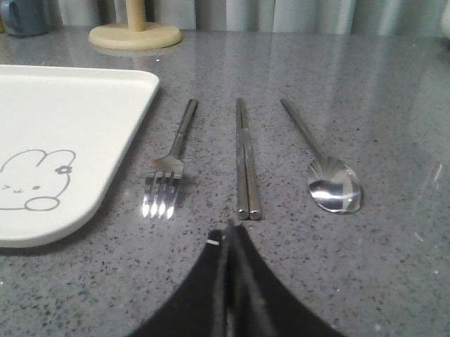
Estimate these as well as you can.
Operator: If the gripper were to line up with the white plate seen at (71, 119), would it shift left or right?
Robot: left
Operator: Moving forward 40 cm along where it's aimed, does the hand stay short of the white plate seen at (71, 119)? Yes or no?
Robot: no
